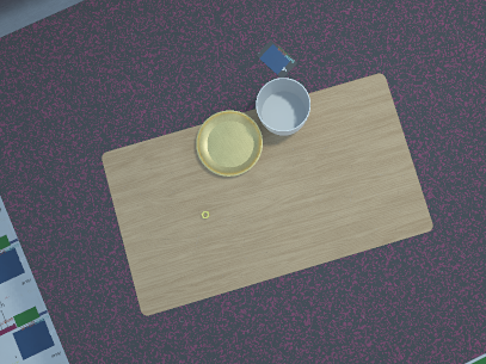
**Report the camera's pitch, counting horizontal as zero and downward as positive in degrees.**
~83°.

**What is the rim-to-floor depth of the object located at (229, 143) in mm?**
~16 mm.

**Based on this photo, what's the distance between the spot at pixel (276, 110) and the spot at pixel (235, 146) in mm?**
~127 mm.

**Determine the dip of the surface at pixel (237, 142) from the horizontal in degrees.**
~0°.

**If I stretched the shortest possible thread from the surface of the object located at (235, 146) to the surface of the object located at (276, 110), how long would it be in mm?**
~12 mm.

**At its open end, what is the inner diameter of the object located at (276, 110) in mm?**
~114 mm.

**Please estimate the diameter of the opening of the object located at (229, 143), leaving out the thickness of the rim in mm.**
~147 mm.

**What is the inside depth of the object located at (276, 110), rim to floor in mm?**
~87 mm.

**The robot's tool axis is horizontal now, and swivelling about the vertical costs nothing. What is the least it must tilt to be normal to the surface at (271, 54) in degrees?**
~90°.

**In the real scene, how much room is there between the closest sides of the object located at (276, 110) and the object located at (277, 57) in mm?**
~31 mm.

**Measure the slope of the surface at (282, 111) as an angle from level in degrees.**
~0°.

